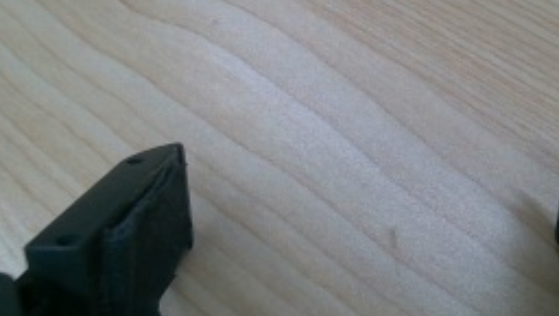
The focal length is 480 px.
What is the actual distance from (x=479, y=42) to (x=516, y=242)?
0.055m

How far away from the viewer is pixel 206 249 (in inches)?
4.11

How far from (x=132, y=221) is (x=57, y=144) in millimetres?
63

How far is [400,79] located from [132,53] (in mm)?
71

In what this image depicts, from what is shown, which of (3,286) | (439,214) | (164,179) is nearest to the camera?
(3,286)

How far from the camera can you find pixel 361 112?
0.116m

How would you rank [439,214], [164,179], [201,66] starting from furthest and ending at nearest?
[201,66]
[439,214]
[164,179]

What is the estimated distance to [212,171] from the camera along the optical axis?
0.369ft

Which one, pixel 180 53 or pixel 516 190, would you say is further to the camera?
pixel 180 53

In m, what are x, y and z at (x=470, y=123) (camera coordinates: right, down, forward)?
(0.047, -0.009, 0.111)

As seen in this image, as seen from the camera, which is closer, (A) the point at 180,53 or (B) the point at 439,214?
(B) the point at 439,214

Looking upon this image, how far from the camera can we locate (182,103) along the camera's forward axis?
0.399ft

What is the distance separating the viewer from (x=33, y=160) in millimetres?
118

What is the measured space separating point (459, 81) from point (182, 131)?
0.071 meters

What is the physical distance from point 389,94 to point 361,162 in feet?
0.067

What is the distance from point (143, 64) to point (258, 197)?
1.96 inches

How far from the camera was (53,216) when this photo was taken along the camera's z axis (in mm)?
111

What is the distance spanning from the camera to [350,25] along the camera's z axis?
0.128 meters

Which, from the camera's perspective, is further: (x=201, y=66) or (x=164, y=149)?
(x=201, y=66)

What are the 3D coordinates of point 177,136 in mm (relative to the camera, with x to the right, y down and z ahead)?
(-24, -5, 118)

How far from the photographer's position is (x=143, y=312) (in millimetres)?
69

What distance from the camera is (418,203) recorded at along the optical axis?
104 mm

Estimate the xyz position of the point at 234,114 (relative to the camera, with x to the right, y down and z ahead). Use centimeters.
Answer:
(-1.1, -1.1, 11.9)
